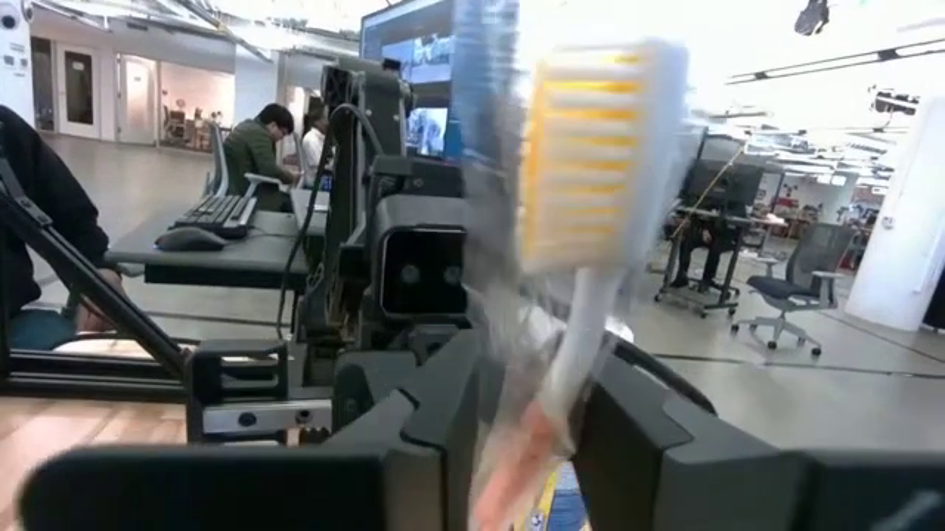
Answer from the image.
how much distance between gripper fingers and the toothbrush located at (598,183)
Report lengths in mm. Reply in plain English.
The distance from the fingertips to the toothbrush located at (598,183) is 51 mm.
